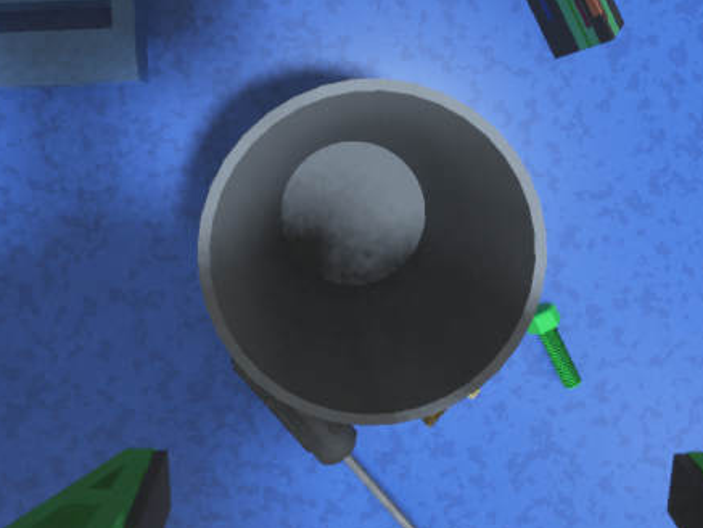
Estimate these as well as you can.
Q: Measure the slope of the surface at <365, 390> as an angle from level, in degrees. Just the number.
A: 83
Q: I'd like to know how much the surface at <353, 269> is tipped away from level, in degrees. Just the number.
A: 0
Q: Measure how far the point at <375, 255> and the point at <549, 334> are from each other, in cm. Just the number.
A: 8
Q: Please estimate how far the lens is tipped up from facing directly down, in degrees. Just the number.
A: 10
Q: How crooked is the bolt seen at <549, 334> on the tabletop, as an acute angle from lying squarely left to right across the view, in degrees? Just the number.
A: 64
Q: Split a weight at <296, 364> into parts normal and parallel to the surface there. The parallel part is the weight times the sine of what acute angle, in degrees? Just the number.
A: 83
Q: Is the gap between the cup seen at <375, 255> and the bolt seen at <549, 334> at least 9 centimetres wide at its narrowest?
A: No.
